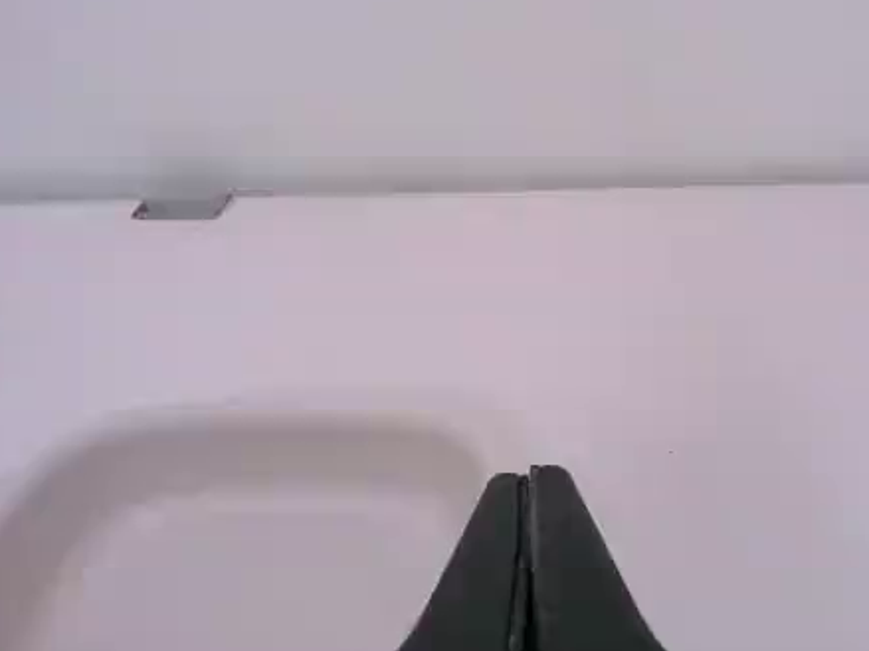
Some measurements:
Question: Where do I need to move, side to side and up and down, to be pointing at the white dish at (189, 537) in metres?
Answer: That's 0.142 metres left and 0.182 metres down.

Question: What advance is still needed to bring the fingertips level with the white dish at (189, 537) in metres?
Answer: About 0.161 metres, forward only.

